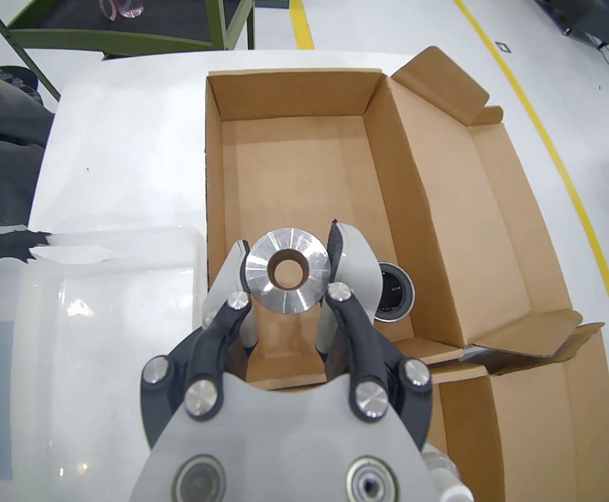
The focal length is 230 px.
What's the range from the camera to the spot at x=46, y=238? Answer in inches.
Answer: That's 6.2in.
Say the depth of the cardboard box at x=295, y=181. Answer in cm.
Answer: 29.1cm from the camera.
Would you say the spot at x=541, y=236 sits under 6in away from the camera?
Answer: no
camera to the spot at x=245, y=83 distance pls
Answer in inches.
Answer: Its depth is about 10.4in.
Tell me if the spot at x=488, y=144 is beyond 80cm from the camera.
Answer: no
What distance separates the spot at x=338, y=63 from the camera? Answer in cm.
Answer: It's roughly 36.5cm from the lens.
